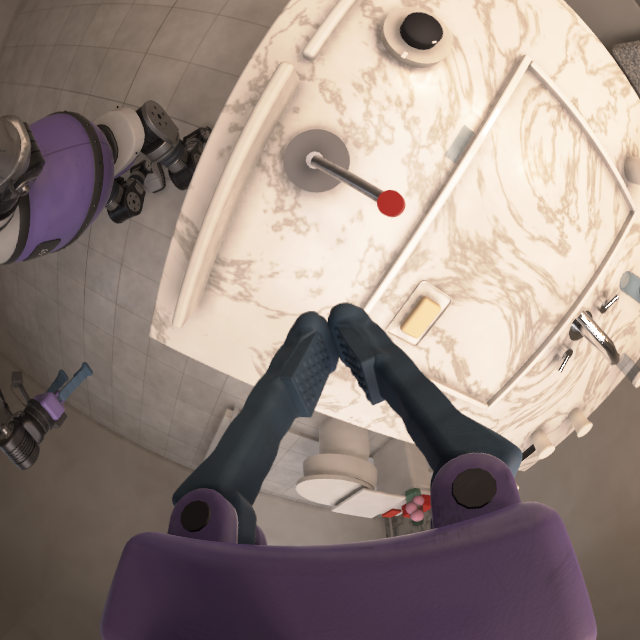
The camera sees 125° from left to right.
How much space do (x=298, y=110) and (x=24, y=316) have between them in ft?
9.694

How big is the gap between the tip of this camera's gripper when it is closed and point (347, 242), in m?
0.418

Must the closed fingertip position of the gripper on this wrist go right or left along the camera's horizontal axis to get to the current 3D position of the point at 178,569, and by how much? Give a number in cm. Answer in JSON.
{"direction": "left", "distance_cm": 3.1}

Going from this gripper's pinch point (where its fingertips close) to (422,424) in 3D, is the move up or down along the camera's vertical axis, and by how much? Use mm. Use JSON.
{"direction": "down", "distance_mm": 21}

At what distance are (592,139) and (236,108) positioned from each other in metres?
0.736

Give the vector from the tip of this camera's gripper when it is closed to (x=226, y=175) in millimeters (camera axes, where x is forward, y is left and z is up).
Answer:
(243, 143, 218)

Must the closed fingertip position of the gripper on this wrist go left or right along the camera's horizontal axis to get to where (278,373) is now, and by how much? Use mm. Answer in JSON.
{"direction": "left", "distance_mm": 21}

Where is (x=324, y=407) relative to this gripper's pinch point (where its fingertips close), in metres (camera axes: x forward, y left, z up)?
(0.606, -0.006, -0.223)

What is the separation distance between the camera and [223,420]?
190.5 cm

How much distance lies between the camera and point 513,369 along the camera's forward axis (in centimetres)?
67.2

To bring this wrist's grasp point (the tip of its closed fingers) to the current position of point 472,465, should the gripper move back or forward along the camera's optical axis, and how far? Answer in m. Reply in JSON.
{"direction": "back", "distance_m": 0.086}

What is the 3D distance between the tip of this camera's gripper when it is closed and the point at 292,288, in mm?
447

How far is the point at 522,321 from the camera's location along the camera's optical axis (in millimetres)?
596

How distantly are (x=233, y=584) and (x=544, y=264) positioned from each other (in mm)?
736

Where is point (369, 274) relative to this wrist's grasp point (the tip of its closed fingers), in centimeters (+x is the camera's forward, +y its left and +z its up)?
(41.8, -8.9, 9.4)

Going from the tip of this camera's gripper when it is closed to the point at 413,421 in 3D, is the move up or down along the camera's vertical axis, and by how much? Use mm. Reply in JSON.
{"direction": "down", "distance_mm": 21}

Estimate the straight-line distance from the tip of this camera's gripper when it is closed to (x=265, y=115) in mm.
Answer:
366

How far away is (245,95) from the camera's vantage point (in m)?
0.387

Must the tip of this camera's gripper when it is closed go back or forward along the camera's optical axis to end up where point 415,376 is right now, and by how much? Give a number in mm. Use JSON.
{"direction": "back", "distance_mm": 52}

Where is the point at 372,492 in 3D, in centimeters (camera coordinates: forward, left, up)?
(149.6, -30.9, -101.5)
